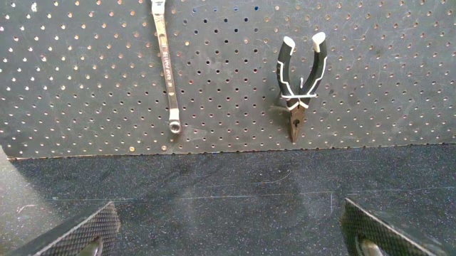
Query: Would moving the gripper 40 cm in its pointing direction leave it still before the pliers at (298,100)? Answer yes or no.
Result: No.
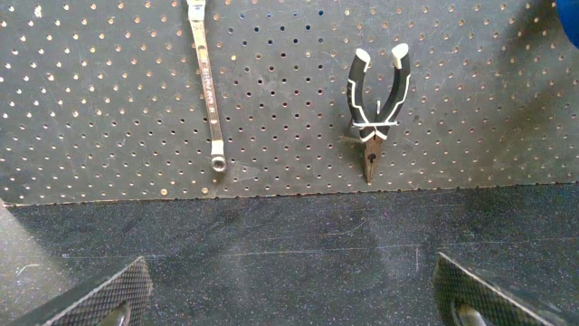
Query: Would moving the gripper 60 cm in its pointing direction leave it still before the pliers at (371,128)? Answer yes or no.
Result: No.
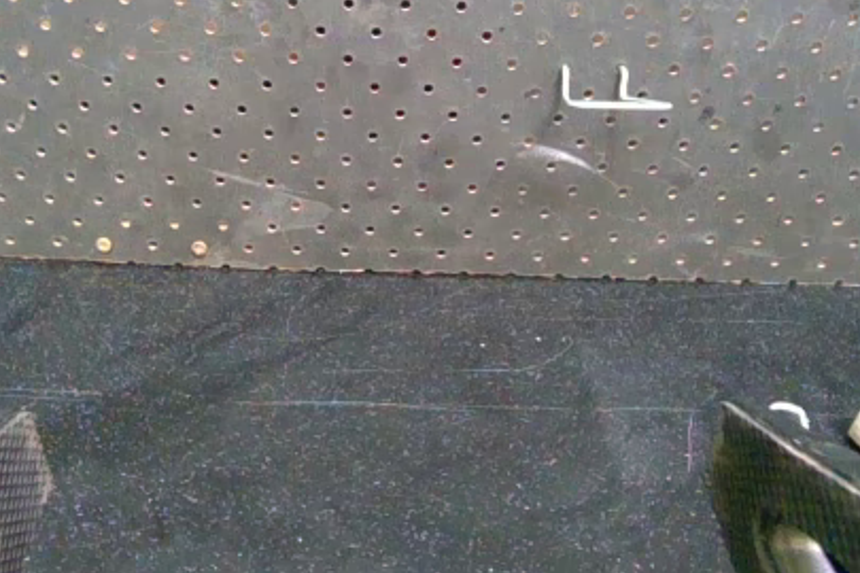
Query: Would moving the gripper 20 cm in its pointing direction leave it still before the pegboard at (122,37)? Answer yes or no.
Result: Yes.
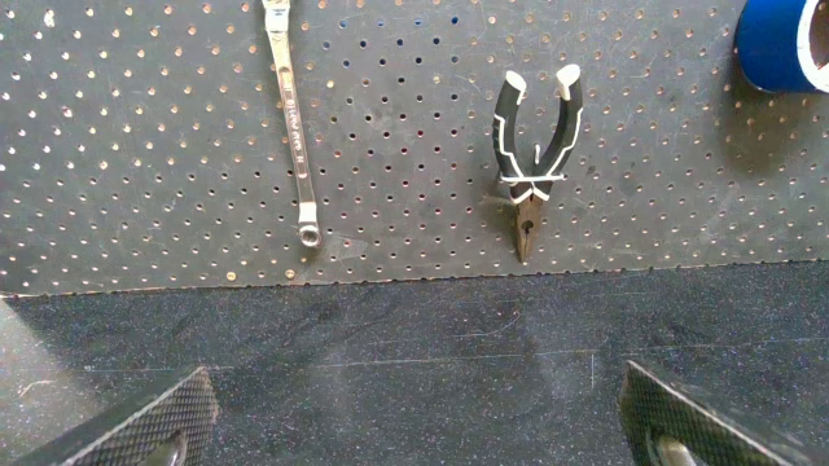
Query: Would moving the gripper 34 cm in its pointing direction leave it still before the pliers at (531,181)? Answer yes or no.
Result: No.
